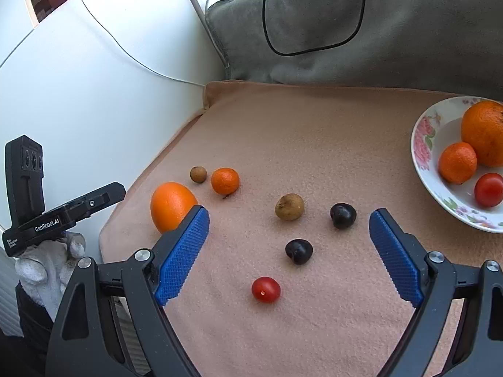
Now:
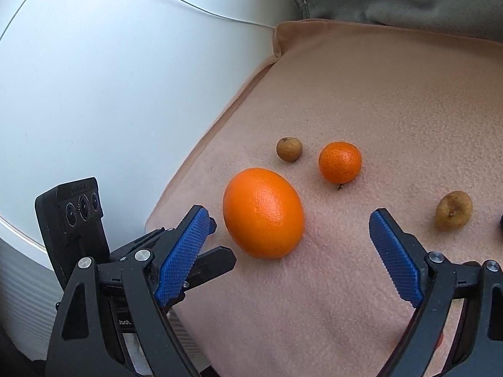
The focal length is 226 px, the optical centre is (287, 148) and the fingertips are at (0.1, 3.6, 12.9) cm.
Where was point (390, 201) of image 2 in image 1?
[254, 205]
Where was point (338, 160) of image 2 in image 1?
[220, 177]
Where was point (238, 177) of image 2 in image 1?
[160, 187]
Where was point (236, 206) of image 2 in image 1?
[157, 205]
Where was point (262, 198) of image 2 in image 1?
[173, 201]
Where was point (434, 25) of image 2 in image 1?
[313, 81]
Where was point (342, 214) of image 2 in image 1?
[223, 213]
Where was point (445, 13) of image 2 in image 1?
[319, 71]
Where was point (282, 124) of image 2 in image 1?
[199, 158]
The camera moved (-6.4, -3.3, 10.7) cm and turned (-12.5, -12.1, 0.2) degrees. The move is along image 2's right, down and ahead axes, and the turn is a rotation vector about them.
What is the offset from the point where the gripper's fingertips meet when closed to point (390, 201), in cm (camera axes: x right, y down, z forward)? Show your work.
Match in image 1: (254, 205)
Lens distortion: too large to triangulate
Depth by eye ≈ 16.0 cm
Right of the camera ≈ 8.1 cm
Down from the camera ≈ 4.1 cm
From the fingertips = (right, down, depth) − fingertips = (8.1, 4.1, 16.0) − (0.1, 3.6, 12.9) = (8.0, 0.5, 3.1) cm
If I closed now, would that point be between the fingertips? no
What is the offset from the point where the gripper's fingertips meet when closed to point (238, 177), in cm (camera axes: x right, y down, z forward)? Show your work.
Match in image 1: (160, 187)
Lens distortion: too large to triangulate
Depth by eye ≈ 17.3 cm
Right of the camera = (x − centre x) × depth / focal length = (238 − 287) × 17.3 / 226 = -3.8 cm
Down from the camera = (y − centre y) × depth / focal length = (177 − 148) × 17.3 / 226 = 2.2 cm
From the fingertips = (right, down, depth) − fingertips = (-3.8, 2.2, 17.3) − (0.1, 3.6, 12.9) = (-3.9, -1.4, 4.4) cm
If I closed now, would that point be between the fingertips? no
